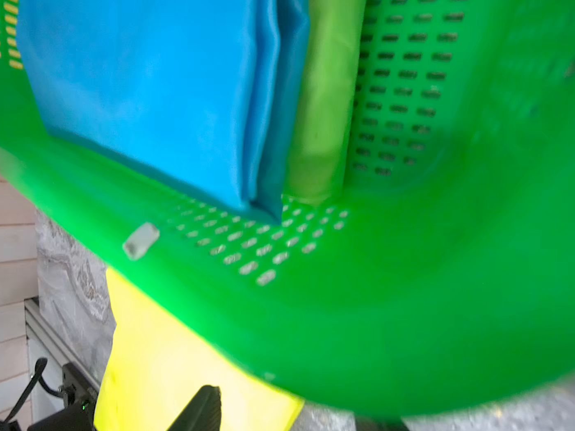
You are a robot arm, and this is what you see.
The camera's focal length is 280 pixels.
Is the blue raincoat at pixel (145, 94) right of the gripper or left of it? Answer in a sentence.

The side of the gripper that the blue raincoat at pixel (145, 94) is on is the left.

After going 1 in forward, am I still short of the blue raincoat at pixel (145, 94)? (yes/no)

yes

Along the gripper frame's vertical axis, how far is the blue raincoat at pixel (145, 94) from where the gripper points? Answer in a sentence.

The TCP, moving up or down in the gripper's own frame to center on the blue raincoat at pixel (145, 94), needs to go 3.5 in up.

